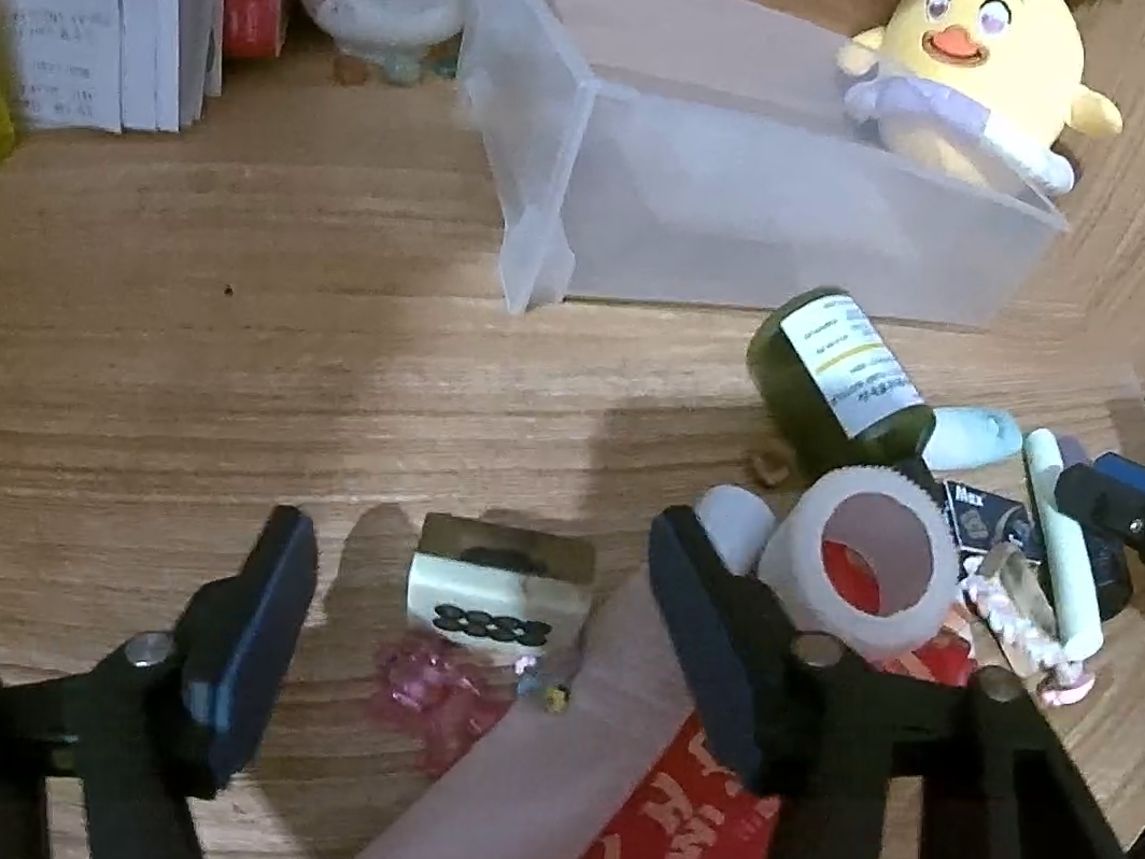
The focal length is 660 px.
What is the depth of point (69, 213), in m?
0.198
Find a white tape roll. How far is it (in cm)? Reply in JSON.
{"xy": [874, 569], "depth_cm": 12.7}
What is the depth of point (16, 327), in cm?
16.1
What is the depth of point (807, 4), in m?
0.385
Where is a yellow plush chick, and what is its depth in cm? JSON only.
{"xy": [979, 75], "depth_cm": 29.2}
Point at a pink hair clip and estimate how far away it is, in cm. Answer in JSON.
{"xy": [438, 693], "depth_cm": 12.1}
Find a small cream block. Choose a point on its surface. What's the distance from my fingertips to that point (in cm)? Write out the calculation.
Where the fingertips would meet: at (483, 523), depth ≈ 13.1 cm
Small cream block: at (496, 588), depth ≈ 11.5 cm
Forward = object depth − fingertip depth = 11.5 − 13.1 = -1.6 cm
Right of the fingertips ≈ 0.2 cm
Down from the fingertips ≈ 0.8 cm
Distance = √(forward² + right² + down²) = √((-1.6)² + 0.2² + 0.8²) = 1.8 cm
